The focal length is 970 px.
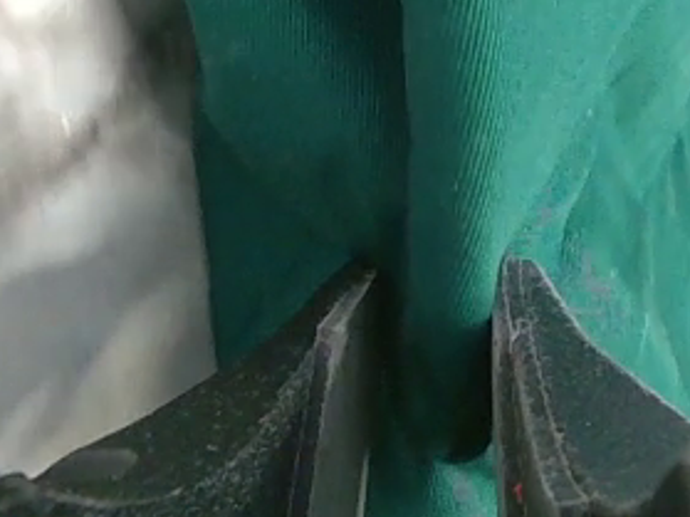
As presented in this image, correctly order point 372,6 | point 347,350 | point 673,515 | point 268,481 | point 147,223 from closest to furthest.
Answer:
point 673,515
point 268,481
point 347,350
point 372,6
point 147,223

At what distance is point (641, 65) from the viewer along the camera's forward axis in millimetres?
206

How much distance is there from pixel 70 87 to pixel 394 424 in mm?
67

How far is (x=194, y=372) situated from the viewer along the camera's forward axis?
0.178 m

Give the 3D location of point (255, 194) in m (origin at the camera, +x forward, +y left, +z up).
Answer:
(0.160, 0.014, 0.011)

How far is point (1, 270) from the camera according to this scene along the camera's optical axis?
13.6cm

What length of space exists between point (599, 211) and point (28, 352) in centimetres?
11.7

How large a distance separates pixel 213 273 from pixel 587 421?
0.329 ft

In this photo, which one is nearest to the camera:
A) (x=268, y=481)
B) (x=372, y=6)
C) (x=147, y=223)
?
(x=268, y=481)

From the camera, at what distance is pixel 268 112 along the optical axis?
5.36 inches

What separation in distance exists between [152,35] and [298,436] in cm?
8.7

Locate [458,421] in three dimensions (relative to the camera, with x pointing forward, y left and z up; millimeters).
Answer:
(142, -17, -23)

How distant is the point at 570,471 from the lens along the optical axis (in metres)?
0.070

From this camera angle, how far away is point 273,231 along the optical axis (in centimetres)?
16.0

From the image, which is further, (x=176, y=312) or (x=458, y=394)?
(x=176, y=312)

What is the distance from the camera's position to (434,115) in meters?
0.123

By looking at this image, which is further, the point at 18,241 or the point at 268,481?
the point at 18,241

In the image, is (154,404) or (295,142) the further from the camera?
(154,404)

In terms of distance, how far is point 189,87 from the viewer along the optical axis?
16.3 centimetres

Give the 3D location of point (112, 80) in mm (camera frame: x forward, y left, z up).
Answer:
(148, 34, 27)

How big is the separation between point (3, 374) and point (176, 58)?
0.180 ft

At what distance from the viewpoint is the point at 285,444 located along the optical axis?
3.33 inches

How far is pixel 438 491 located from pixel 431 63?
0.224 ft
